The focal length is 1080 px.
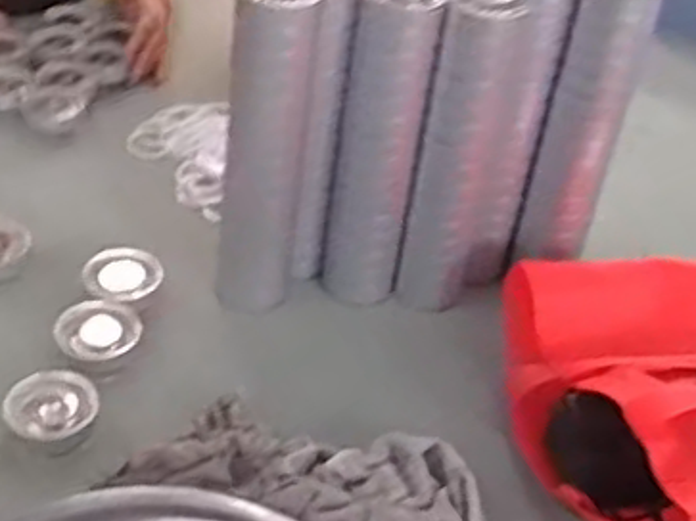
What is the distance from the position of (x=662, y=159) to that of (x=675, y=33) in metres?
0.241

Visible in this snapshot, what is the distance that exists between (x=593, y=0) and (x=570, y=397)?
30.9 cm

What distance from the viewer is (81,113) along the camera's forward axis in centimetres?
114.8

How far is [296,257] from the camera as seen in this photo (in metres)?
0.949

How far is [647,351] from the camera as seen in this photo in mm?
862

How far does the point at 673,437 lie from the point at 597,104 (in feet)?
0.991

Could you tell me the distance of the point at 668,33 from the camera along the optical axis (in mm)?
1421

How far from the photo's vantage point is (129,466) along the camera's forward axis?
2.532 feet

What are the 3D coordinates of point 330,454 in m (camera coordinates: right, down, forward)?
(-0.012, 0.138, 0.775)

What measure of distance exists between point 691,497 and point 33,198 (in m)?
0.669

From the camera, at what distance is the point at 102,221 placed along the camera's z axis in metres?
1.016

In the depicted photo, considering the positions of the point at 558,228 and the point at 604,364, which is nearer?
the point at 604,364

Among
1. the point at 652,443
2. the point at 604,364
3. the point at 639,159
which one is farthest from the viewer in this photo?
the point at 639,159

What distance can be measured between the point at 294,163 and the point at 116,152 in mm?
310

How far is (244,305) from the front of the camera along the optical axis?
3.102 ft

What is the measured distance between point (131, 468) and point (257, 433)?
9.2cm

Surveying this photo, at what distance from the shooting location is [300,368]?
0.900m

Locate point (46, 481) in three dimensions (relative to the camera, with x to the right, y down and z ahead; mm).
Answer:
(-211, 155, 767)

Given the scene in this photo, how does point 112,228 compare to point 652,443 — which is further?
point 112,228

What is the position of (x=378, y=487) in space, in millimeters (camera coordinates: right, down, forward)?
(21, 156, 751)

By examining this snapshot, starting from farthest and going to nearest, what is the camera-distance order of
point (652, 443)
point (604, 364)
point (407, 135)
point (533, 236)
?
point (533, 236), point (407, 135), point (604, 364), point (652, 443)

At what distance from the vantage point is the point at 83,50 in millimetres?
1233

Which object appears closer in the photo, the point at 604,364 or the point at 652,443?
the point at 652,443
